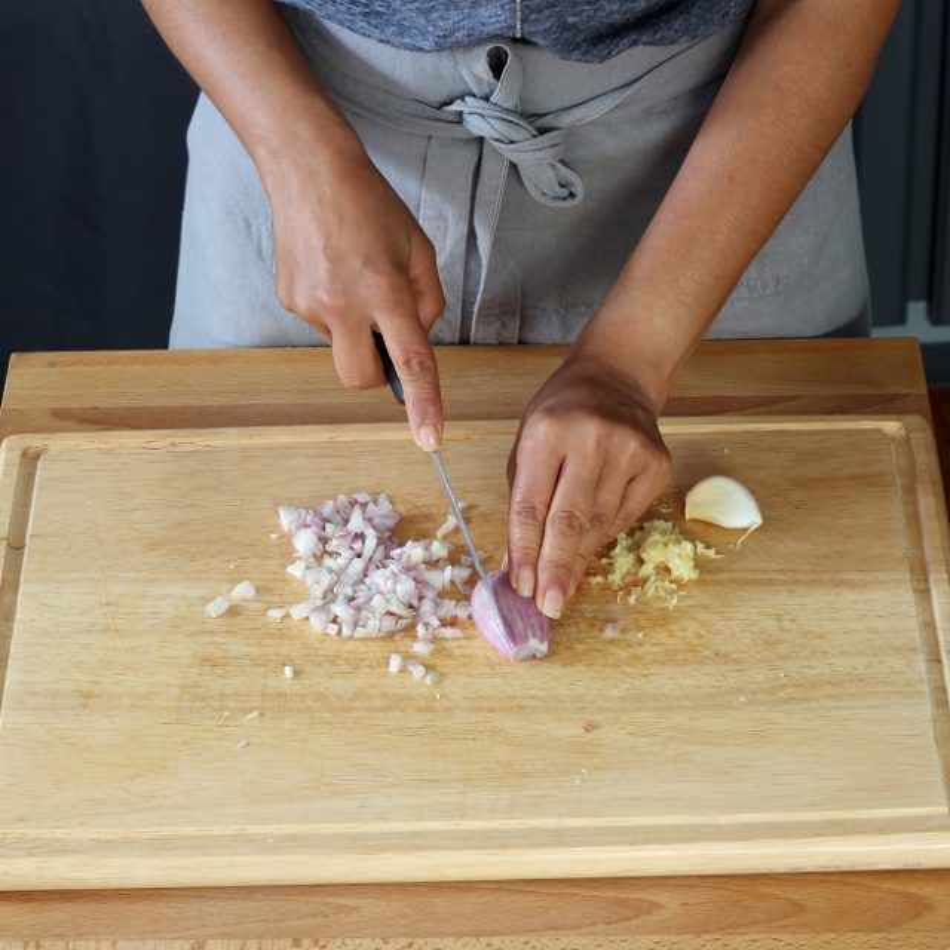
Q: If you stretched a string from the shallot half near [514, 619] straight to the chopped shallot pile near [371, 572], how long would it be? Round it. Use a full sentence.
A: The straight-line distance between the shallot half near [514, 619] and the chopped shallot pile near [371, 572] is 0.08 m.
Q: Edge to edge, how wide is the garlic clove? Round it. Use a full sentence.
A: From the image, the width of the garlic clove is estimated at 0.02 m.
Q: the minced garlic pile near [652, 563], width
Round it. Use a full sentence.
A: From the image, the width of the minced garlic pile near [652, 563] is estimated at 0.04 m.
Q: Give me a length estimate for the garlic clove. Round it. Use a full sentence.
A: The physical length of the garlic clove comes to roughly 0.04 m.
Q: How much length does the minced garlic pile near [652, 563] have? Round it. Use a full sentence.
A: The longest measurement of the minced garlic pile near [652, 563] is around 0.06 m.
